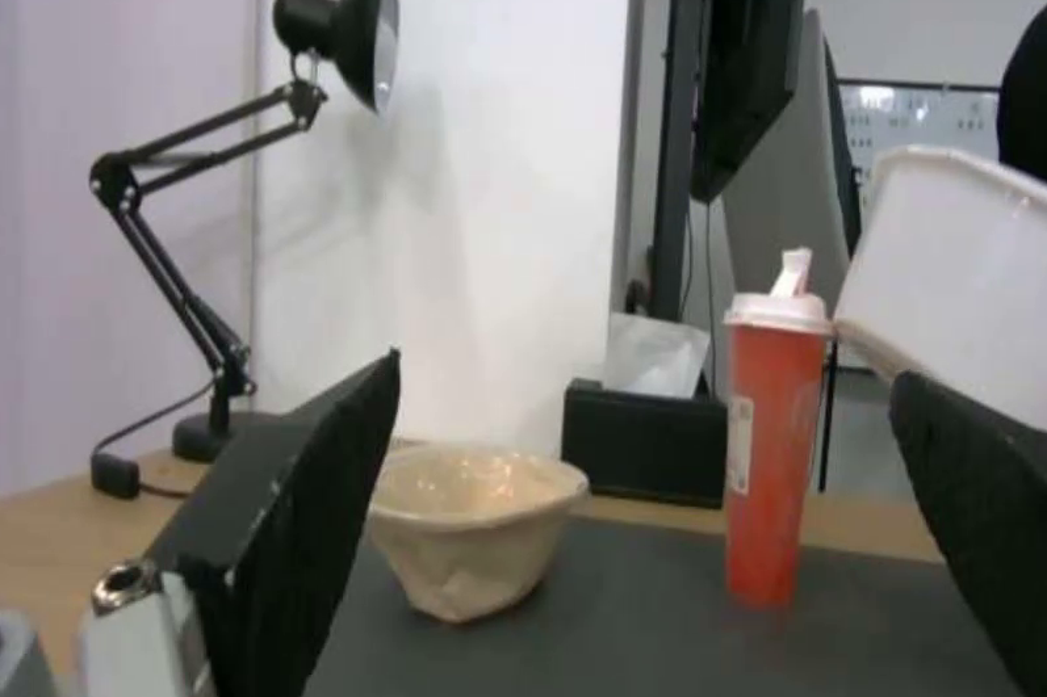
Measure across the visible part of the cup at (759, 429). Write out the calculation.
Physical size ≈ 6.7 cm
Opposite edges: (728, 429), (815, 429)
Size in the image = 815 - 728 = 87 px
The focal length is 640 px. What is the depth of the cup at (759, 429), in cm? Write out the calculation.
Distance from the camera = focal length · physical size / size in the image = 640 · 6.7 / 87 = 49.3 cm
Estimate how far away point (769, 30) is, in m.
0.844
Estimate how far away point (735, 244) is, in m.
2.135
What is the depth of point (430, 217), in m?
0.927
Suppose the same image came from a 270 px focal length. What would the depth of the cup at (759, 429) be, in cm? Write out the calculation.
Distance from the camera = focal length · physical size / size in the image = 270 · 6.7 / 87 = 20.8 cm
